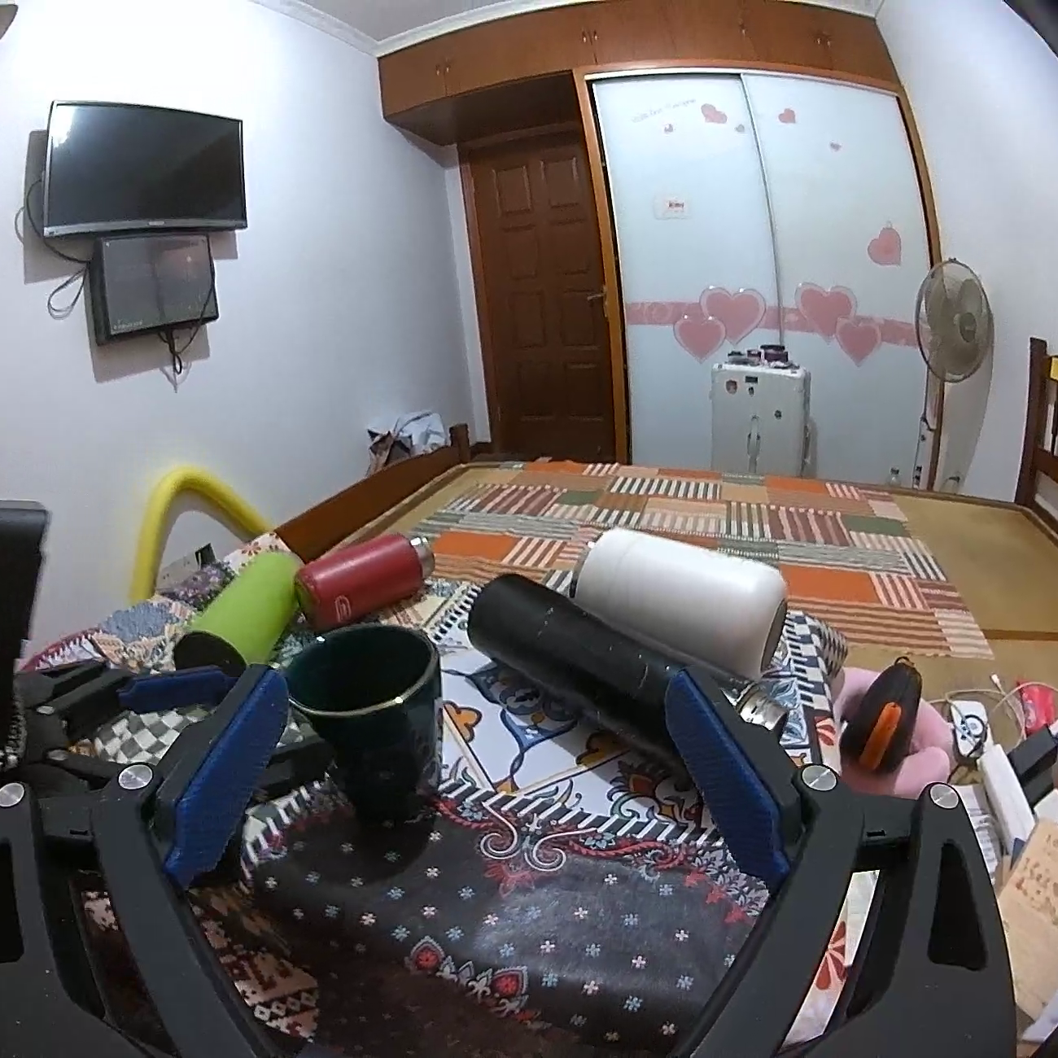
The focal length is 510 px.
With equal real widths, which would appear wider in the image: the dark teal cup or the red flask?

The dark teal cup

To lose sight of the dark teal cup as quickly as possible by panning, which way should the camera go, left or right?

Right

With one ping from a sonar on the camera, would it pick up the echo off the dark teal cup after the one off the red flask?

No

